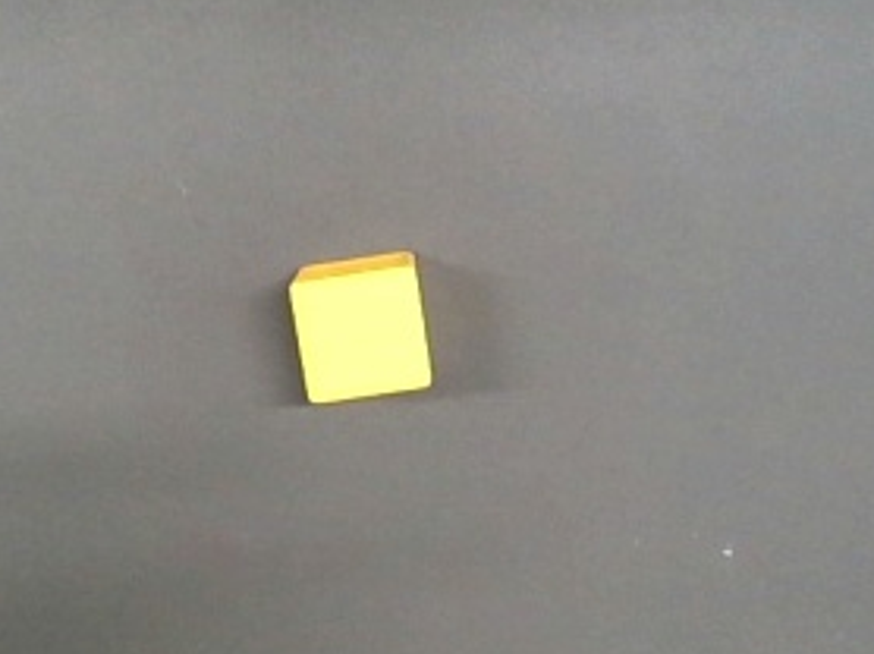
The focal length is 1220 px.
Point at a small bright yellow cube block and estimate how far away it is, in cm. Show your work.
Position in the image: (359, 312)
Endpoints: (350, 258), (370, 395)
Size in the image = sqrt((370 - 350)**2 + (395 - 258)**2) = 138 px
True size ~ 5.6 cm
Depth = focal length * true size / size in the image = 1220 * 5.6 / 138 = 49.5 cm
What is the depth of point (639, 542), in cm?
55.5
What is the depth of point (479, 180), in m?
0.521
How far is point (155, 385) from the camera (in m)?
0.544
